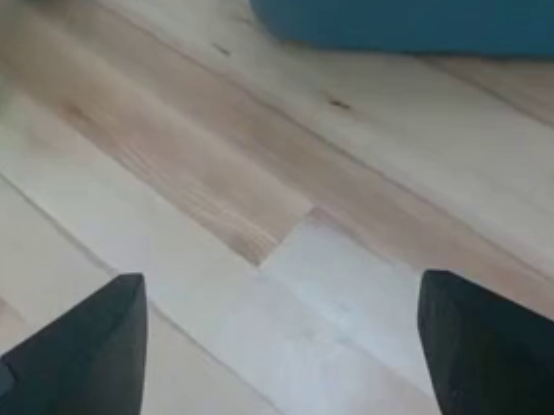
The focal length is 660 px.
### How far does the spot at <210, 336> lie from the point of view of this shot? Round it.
29 centimeters

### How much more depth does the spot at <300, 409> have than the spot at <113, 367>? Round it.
19 centimeters

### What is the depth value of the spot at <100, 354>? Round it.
8 centimeters

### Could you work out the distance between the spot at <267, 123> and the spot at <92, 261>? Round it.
12 centimeters

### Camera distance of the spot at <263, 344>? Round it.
29 centimeters

